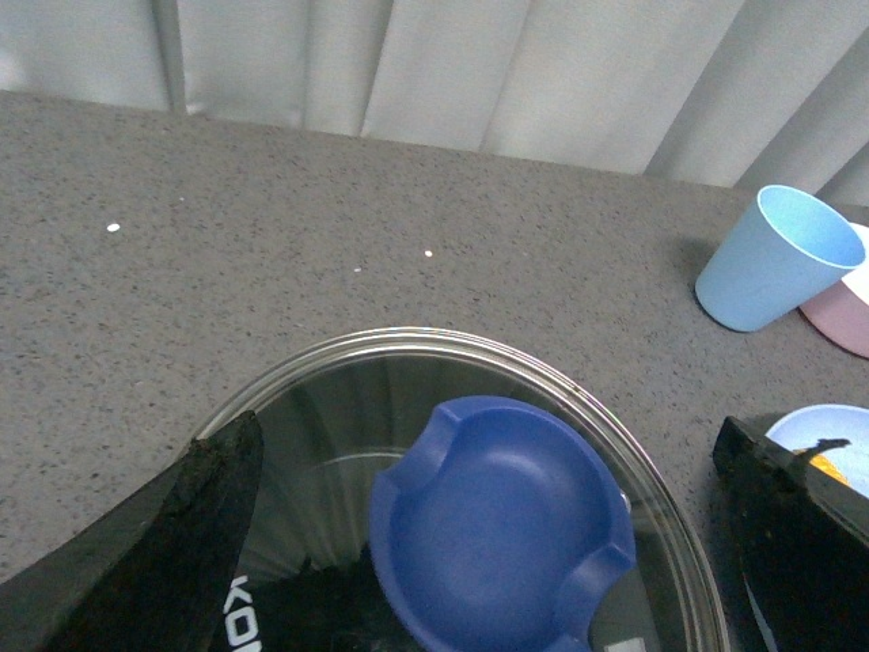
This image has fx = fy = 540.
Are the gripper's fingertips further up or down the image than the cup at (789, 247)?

The gripper's fingertips are further down in the image.

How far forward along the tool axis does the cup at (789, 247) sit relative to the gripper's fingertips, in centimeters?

That'd be 23.5 centimeters.

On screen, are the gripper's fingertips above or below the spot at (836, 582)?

The gripper's fingertips appear above the spot at (836, 582) in the 2D image.

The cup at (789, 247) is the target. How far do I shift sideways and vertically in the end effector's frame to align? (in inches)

The gripper should go 8.3 inches right and 2.1 inches down.

